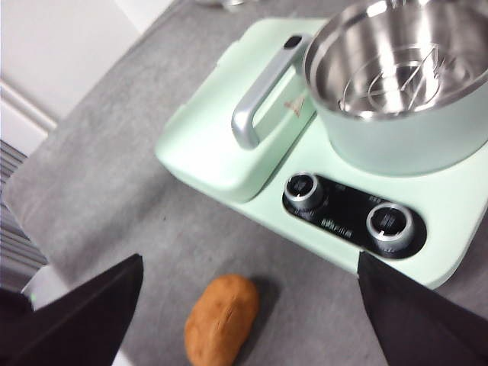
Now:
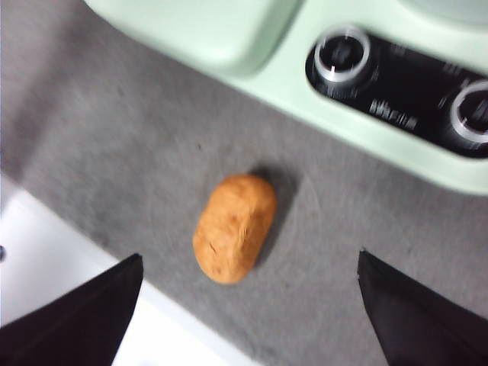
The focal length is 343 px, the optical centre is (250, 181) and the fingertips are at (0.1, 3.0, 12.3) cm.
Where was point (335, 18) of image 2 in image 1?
[302, 169]
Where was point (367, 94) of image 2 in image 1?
[320, 214]
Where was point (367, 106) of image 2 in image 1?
[320, 221]
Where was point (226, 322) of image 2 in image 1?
out of view
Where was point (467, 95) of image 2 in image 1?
[375, 211]
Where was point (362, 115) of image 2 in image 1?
[316, 227]
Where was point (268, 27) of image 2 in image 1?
[258, 171]
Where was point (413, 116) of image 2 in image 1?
[349, 229]
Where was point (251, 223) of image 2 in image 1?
[232, 309]
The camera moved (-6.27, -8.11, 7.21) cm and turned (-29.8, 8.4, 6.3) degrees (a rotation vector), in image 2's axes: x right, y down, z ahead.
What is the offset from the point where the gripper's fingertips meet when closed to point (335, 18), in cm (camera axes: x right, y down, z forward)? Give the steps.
Match in image 1: (302, 169)
Lens distortion: small
Without the rotation = (302, 169) rotated by (29.8, -8.4, -6.3) degrees = (242, -34)
Shift in x = 242 - 335 = -93 px
Pixels from centre = 242 - 250 = -8 px
Depth = (focal length * move right - pixels from centre * move ahead) / shift = (343 * (-6.27) - (-8) * 7.21) / (-93) = (-2150.61 - (-57.68)) / (-93) = -2092.93 / (-93) = 22.5 cm
Right of the camera = (x - centre x) * depth / focal length = (335 - 250) * 22.5 / 343 = 5.6 cm
Down from the camera = (y - centre y) * depth / focal length = (18 - 181) * 22.5 / 343 = -10.7 cm
Offset = (right, down, depth) - fingertips = (5.6, -10.7, 22.5) - (0.1, 3.0, 12.3) = (5.5, -13.7, 10.2) cm
Is that point where the fingertips would close? no
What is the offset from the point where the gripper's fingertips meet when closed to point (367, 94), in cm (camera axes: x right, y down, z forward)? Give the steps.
Match in image 1: (320, 214)
Lens distortion: small
Without the rotation = (320, 214) rotated by (29.8, -8.4, -6.3) degrees = (265, 21)
Shift in x = 265 - 367 = -102 px
Pixels from centre = 265 - 250 = 15 px
Depth = (focal length * move right - pixels from centre * move ahead) / shift = (343 * (-6.27) - 15 * 7.21) / (-102) = (-2150.61 - 108.15) / (-102) = -2258.76 / (-102) = 22.1 cm
Right of the camera = (x - centre x) * depth / focal length = (367 - 250) * 22.1 / 343 = 7.5 cm
Down from the camera = (y - centre y) * depth / focal length = (94 - 181) * 22.1 / 343 = -5.6 cm
Offset = (right, down, depth) - fingertips = (7.5, -5.6, 22.1) - (0.1, 3.0, 12.3) = (7.4, -8.6, 9.8) cm
Is that point where the fingertips would close? no
